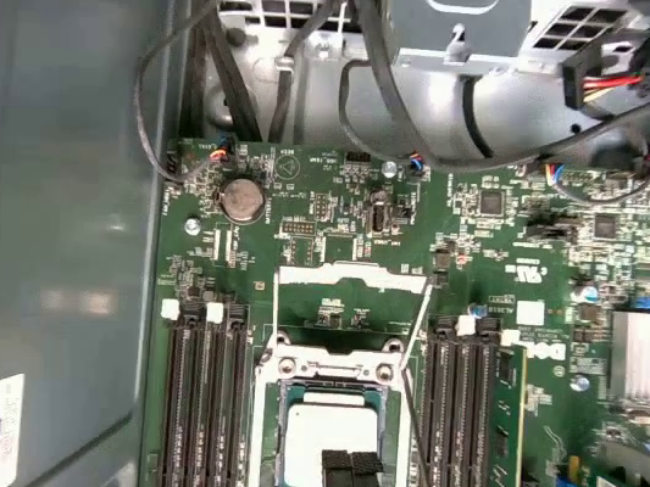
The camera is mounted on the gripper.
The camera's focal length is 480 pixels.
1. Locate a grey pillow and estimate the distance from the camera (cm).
I don't see a grey pillow.
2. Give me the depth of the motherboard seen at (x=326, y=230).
Approximately 23.9 centimetres
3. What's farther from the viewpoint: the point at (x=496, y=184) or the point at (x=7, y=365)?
The point at (x=496, y=184)
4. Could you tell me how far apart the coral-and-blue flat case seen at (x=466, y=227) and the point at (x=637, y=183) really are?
There isn't a coral-and-blue flat case in this view.
